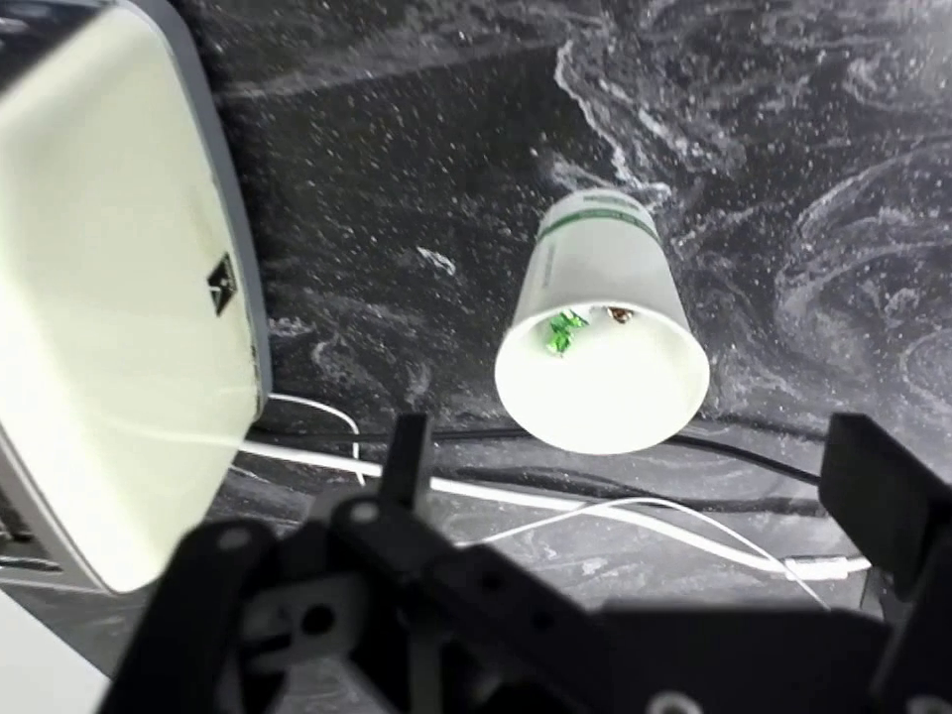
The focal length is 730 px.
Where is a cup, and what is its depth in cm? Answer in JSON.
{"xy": [598, 265], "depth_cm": 30.3}
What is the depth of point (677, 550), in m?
0.573
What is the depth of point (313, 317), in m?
0.439
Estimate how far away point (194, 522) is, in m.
0.388
